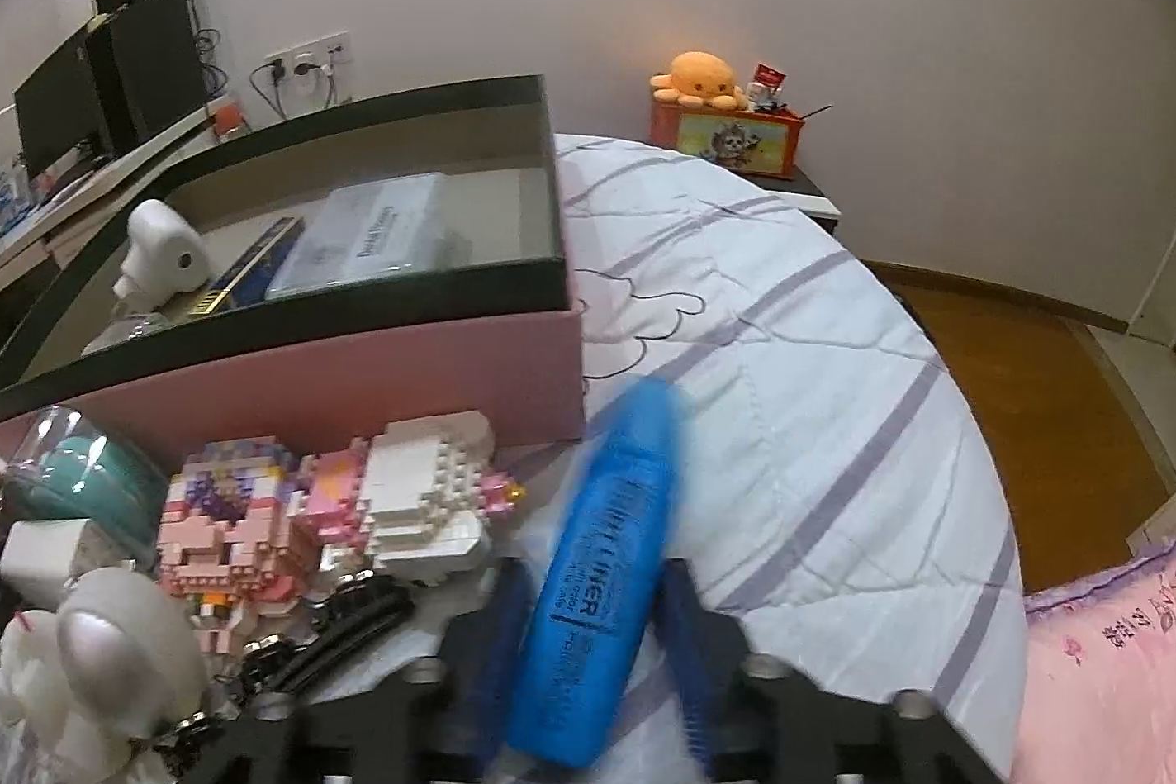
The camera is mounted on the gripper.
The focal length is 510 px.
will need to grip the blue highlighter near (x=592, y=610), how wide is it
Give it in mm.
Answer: 23mm
